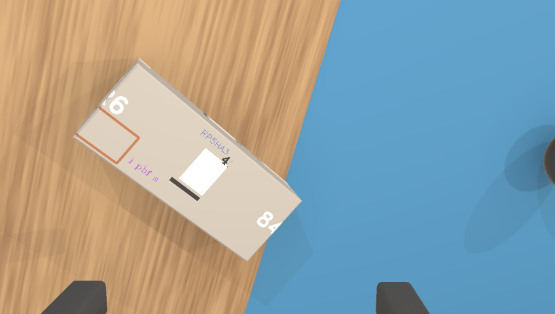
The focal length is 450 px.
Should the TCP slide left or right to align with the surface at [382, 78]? right
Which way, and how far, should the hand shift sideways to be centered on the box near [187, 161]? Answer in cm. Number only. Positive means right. -2.7
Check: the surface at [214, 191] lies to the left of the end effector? yes
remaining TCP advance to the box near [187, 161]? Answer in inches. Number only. 2.5
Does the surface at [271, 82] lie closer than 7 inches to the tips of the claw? yes
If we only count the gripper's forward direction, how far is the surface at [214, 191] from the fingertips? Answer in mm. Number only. 67
